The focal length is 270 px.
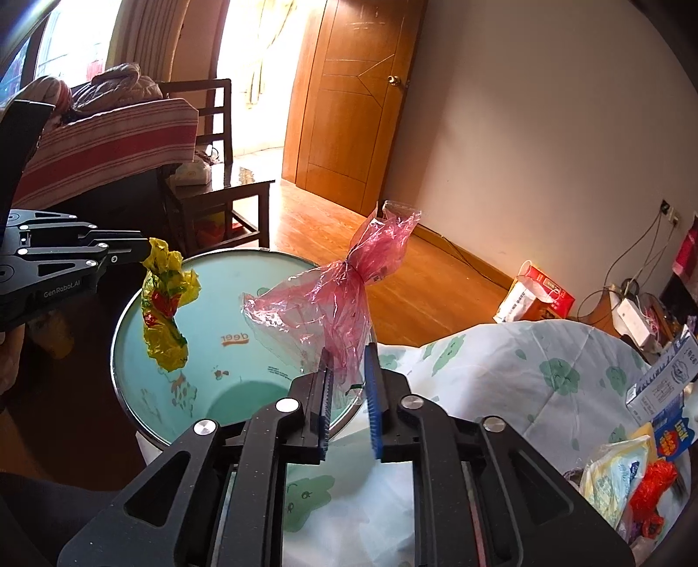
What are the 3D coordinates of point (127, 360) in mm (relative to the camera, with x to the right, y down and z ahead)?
(-175, 60, 158)

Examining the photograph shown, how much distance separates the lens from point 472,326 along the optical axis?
1178 millimetres

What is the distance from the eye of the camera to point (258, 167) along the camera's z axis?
2.545m

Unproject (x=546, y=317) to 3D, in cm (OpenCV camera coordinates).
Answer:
(101.6, 15.7, 107.8)

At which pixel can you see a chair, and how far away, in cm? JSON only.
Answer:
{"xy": [227, 131], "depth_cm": 99.9}

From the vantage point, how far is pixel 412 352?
1.550 ft

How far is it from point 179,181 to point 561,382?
1.118m

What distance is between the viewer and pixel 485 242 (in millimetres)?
1482

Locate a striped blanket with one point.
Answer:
[109,139]

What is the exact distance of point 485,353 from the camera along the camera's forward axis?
0.216 meters

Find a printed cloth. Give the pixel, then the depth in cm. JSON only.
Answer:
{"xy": [502, 362], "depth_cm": 19.8}

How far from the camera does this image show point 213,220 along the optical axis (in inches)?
50.19

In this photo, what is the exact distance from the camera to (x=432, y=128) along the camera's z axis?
4.527ft

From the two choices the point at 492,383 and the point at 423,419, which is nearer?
the point at 423,419

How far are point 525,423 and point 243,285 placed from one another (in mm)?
310

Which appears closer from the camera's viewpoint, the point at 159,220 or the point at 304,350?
the point at 304,350

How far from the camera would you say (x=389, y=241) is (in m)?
0.139

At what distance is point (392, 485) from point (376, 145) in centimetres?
175.8

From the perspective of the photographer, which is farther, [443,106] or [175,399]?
[443,106]

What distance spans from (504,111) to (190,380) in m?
1.715
